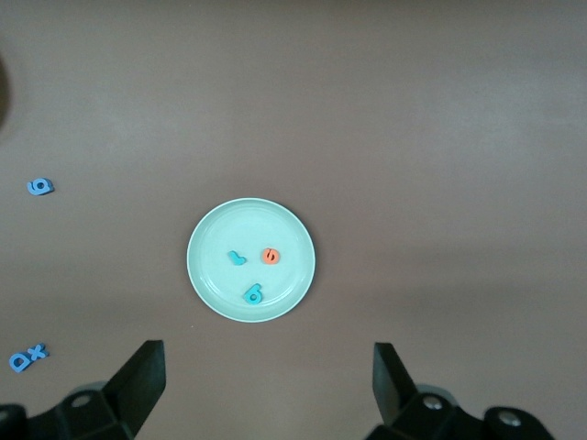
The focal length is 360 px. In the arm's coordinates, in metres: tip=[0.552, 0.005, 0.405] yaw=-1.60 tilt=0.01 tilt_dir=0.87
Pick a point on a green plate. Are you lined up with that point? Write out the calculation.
Green plate: pixel (275, 225)
Spot straight below the gripper: (288, 231)
Error right in the picture ≈ -0.021 m
Error up in the picture ≈ 0.010 m
Picture right, in the arm's axes = (cos(yaw), sin(yaw)) = (cos(-1.60), sin(-1.60)) = (-0.029, -1.000)
Picture up, in the arm's axes = (-sin(yaw), cos(yaw)) = (1.000, -0.029)
Move = error right · picture right + error up · picture up = -0.021 · (-0.029, -1.000) + 0.010 · (1.000, -0.029) = (0.011, 0.021) m
Target = tip + move = (0.552, 0.005) + (0.011, 0.021) = (0.563, 0.026) m
Distance to move = √(0.011² + 0.021²) = 0.024 m
Lined up (within 0.02 m)? 0.024 ≥ 0.02, so no
